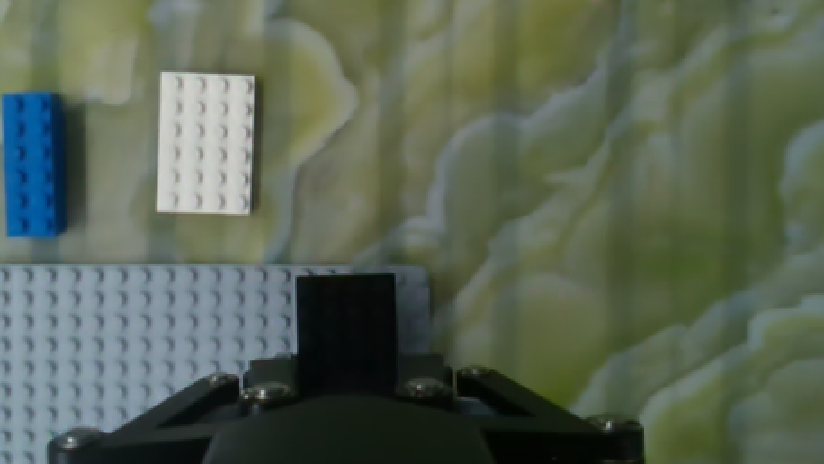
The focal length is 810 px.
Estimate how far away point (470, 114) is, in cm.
28.1
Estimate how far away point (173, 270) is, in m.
0.280
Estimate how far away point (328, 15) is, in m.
0.280
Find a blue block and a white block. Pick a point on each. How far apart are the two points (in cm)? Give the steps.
Blue block: at (29, 108), depth ≈ 27.0 cm
White block: at (206, 99), depth ≈ 27.7 cm
Gap in the image plane ≈ 5.7 cm
Depth gap = 27.7 - 27.0 = 0.7 cm
Total distance = √(gap in the image plane² + depth gap²) = √(5.7² + 0.7²) = 5.7 cm
